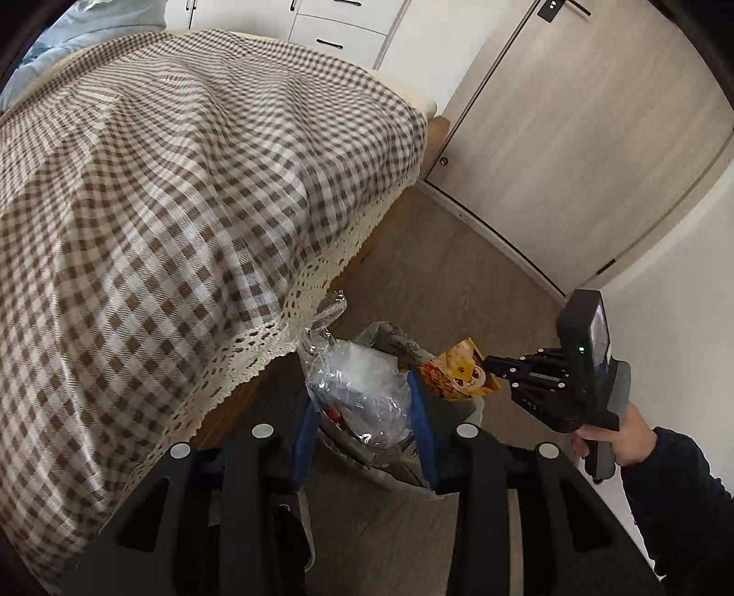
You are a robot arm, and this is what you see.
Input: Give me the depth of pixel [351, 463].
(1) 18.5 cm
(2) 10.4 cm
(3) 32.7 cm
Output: 3
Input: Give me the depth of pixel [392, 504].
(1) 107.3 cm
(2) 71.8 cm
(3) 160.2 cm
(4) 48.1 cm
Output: 4
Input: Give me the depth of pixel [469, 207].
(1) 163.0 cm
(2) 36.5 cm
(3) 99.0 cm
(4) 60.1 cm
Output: 3
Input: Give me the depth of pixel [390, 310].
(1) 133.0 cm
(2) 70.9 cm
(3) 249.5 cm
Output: 2
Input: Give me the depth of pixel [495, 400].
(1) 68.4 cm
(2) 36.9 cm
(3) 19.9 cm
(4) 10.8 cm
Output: 1
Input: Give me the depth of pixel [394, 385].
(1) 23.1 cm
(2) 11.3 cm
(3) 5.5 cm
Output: 2
